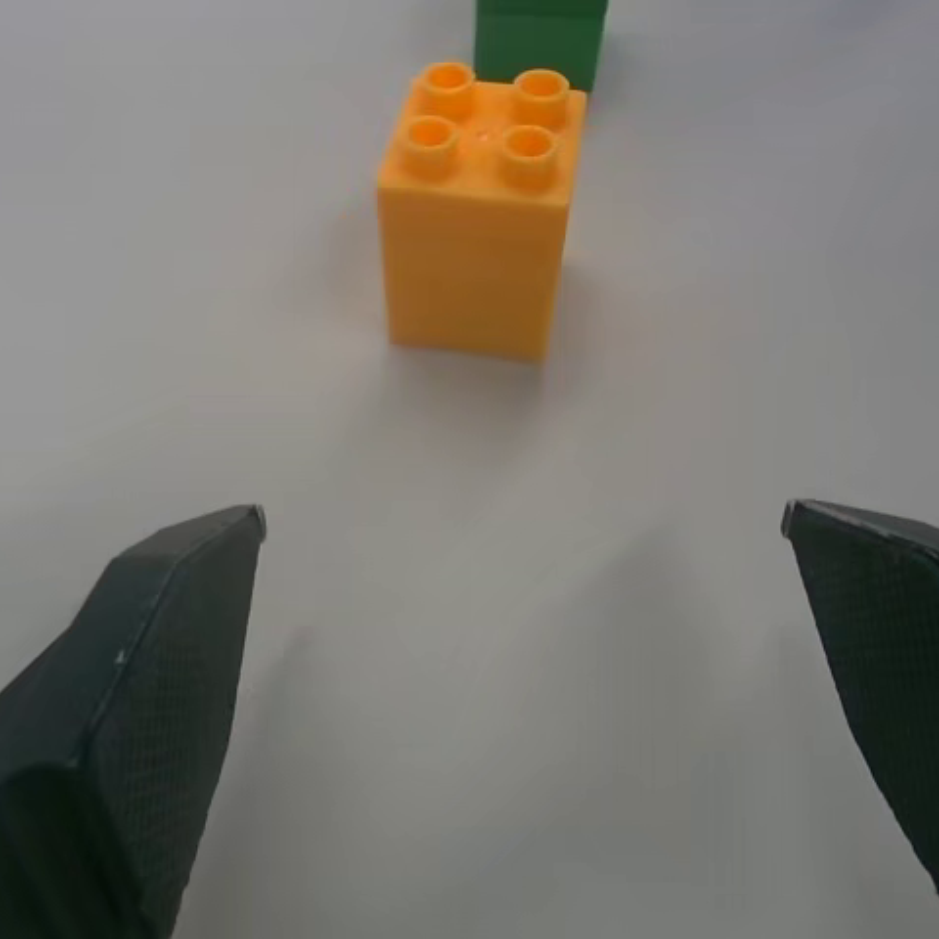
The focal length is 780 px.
Lengthwise, the yellow-orange cube located at [482, 212] comes in at around 4.8 cm.
For the yellow-orange cube located at [482, 212], the width is 3.1 cm.
Looking through the camera, the yellow-orange cube located at [482, 212] is about 12.5 cm away.
